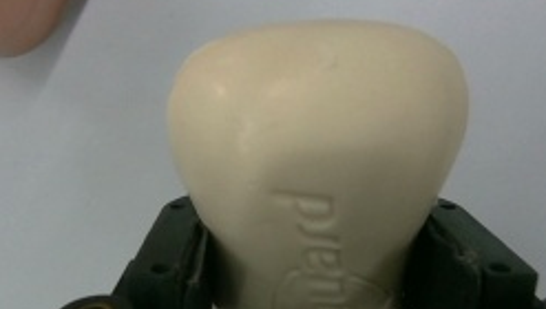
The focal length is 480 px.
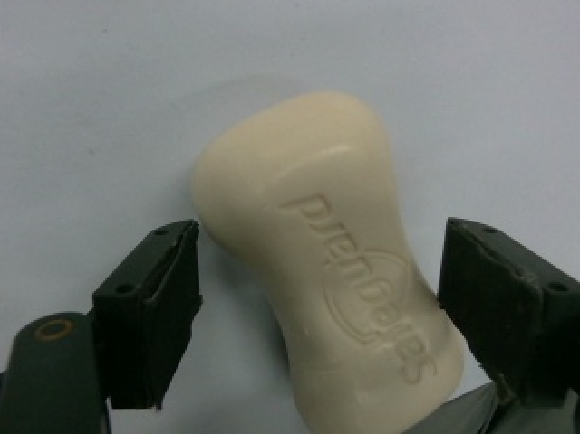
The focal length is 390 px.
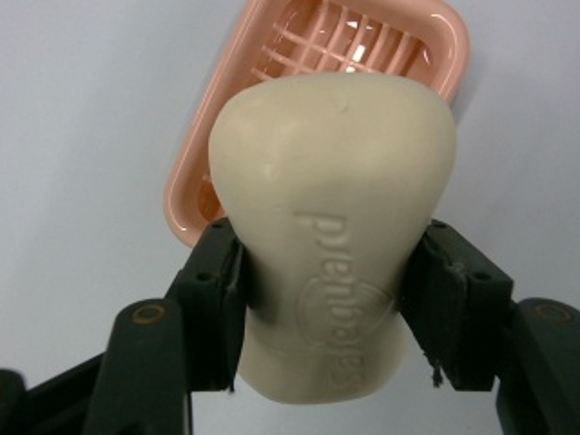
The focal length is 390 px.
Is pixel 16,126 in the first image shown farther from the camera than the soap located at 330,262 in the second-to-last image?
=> Yes.
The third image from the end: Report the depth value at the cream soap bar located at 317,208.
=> Roughly 7.7 centimeters.
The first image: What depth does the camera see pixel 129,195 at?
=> Roughly 16.2 centimeters.
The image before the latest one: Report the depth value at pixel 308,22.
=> Roughly 11.3 centimeters.
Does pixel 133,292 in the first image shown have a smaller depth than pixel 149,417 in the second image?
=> Yes.
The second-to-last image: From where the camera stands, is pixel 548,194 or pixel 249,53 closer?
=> Pixel 249,53.
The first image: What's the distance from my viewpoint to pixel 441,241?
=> Roughly 8.2 centimeters.
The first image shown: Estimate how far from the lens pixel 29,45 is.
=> Roughly 16.0 centimeters.
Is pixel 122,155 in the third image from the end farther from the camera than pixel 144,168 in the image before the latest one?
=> Yes.
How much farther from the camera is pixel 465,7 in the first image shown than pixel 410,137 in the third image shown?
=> 7.8 centimeters.
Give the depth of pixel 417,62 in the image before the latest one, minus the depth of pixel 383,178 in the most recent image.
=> 5.0 centimeters.
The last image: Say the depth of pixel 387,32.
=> Roughly 15.2 centimeters.
